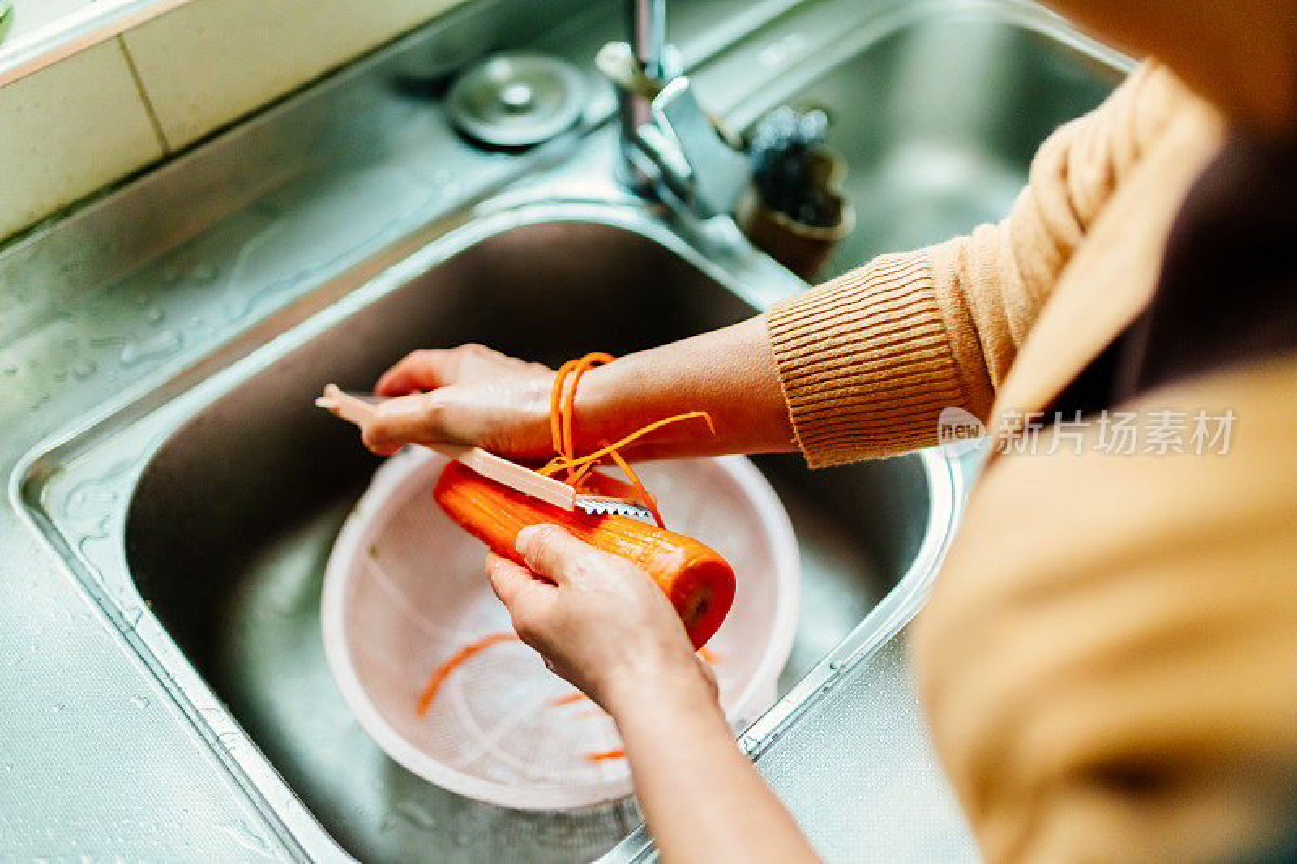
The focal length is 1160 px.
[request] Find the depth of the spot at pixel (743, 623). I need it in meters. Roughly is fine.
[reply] Looks like 0.66 meters.
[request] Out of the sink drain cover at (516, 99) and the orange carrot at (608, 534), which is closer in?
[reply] The nearer one is the orange carrot.
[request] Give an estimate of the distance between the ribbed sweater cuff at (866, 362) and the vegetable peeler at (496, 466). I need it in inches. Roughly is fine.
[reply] I'd say 7 inches.
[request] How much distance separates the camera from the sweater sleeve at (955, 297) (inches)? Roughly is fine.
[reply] Depth: 20 inches.
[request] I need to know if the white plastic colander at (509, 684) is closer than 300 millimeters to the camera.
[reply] no
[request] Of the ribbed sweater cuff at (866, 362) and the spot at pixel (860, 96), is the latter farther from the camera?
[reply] yes
